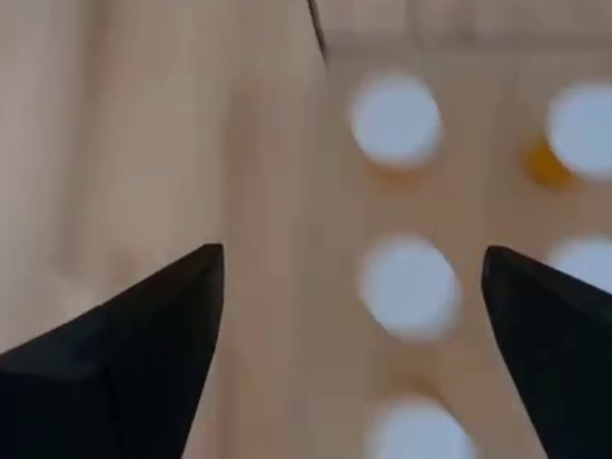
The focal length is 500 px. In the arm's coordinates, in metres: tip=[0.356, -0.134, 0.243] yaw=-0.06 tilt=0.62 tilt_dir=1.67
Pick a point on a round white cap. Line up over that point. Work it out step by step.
Round white cap: at (409, 282)
Where the gripper would land: (372, 298)
Offset right in the image ≈ 0.018 m
Offset up in the image ≈ 0.008 m
Image right, in the arm's axes = (cos(yaw), sin(yaw)) = (cos(-0.06), sin(-0.06)) = (0.998, -0.060)
Image up, in the arm's axes = (-sin(yaw), cos(yaw)) = (0.060, 0.998)
Move = offset right * image right + offset up * image up = 0.018 * (0.998, -0.060) + 0.008 * (0.060, 0.998) = (0.018, 0.007) m
New position = tip + move = (0.356, -0.134) + (0.018, 0.007) = (0.374, -0.127) m
Length of the move = sqrt(0.018^2 + 0.007^2) = 0.019 m
Already lined up (within 0.02 m)? 0.019 < 0.02, so yes
